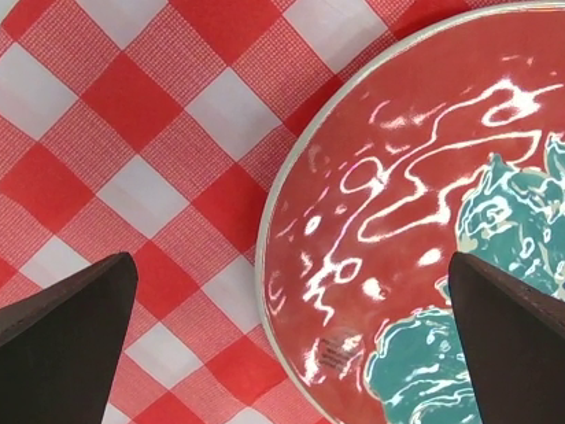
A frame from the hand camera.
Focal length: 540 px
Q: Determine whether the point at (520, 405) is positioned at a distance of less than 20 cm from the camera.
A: yes
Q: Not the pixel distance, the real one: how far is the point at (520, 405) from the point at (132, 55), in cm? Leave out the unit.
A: 18.5
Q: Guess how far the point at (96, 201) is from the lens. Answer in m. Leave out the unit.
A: 0.241
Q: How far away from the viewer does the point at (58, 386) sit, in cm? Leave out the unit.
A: 10.5
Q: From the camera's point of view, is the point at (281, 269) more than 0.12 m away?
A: yes
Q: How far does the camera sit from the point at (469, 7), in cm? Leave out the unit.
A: 20.6
